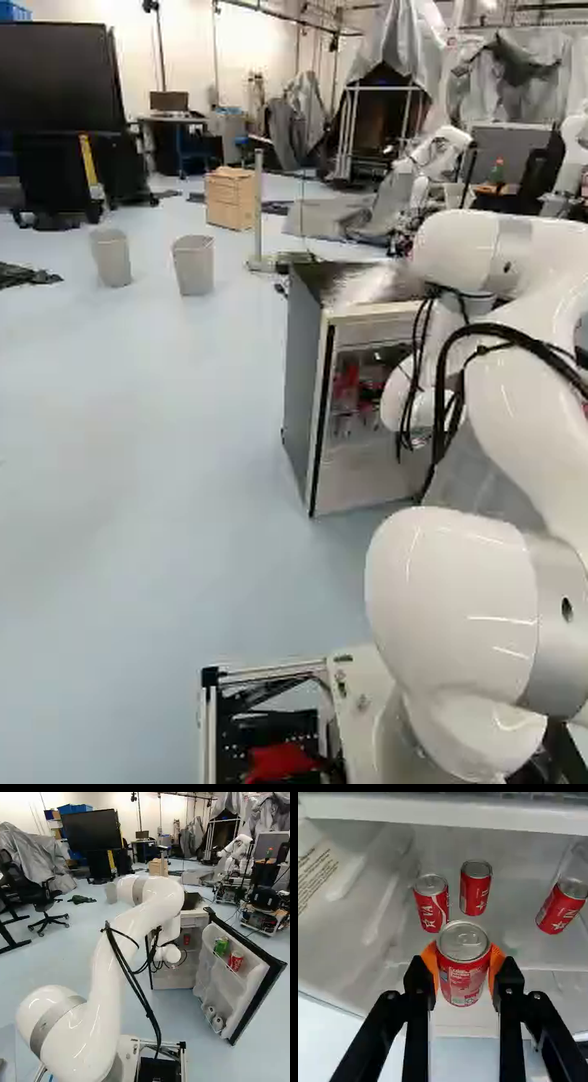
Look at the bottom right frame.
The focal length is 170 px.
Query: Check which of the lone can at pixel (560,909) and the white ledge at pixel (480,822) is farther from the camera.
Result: It's the lone can.
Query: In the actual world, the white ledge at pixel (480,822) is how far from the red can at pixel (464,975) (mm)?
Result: Around 130 mm.
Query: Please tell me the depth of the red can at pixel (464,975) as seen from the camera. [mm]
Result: Roughly 165 mm.
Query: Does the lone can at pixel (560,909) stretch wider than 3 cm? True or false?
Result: true
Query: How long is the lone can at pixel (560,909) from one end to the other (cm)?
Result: I'd put the lone can at pixel (560,909) at 10.9 cm.
